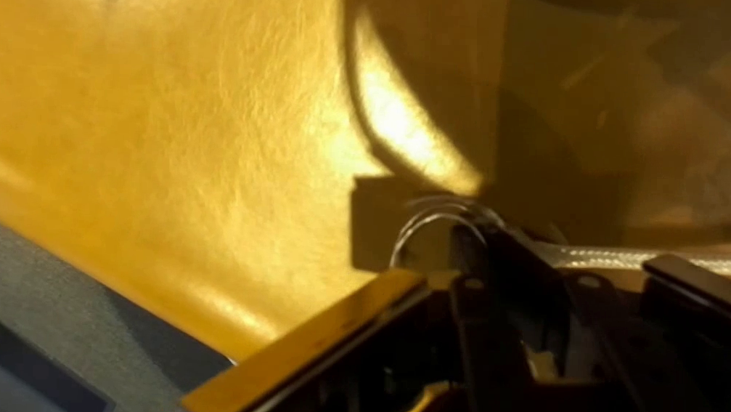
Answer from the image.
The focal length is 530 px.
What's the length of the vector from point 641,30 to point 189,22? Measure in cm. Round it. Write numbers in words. Thirteen centimetres
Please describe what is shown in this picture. The picture shows a close view of a glossy, golden-tan surface with dark shadows across it, a dark gripper at the bottom edge, a shiny, pale cord beside the gripper, and a grey area in the lower left corner.
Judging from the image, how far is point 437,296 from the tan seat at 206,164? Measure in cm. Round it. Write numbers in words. Ten centimetres
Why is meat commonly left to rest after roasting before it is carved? Resting allows the meat to retain more of its juices when it is carved.
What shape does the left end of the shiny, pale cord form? It forms a curved, hook-like arc.
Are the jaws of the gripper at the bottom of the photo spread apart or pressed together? The jaws are spread apart.
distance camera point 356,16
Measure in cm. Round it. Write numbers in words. Fifteen centimetres
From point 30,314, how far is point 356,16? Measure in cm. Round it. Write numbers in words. One hundred seventy-four centimetres
